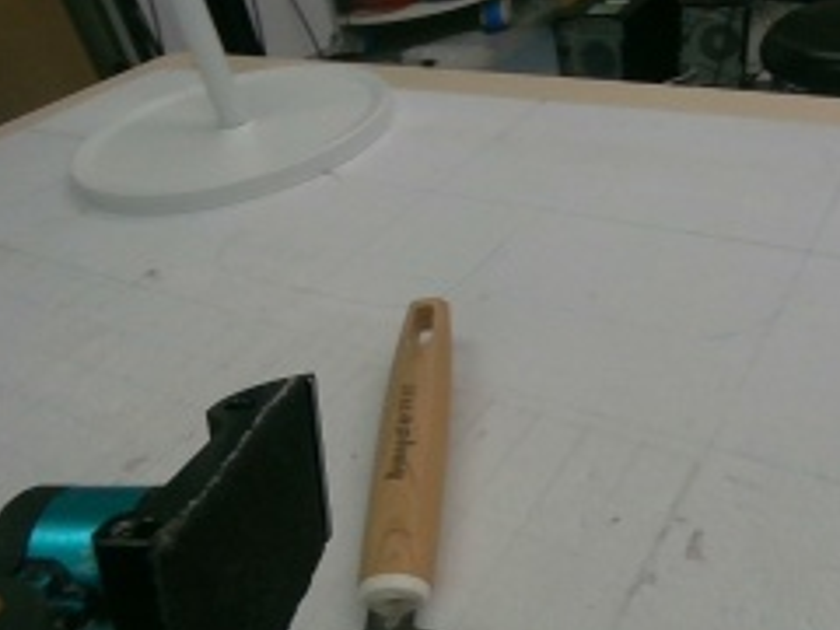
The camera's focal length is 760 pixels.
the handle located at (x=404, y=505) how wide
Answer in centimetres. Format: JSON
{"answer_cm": 1.9}

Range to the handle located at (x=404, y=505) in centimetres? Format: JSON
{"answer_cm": 22.0}

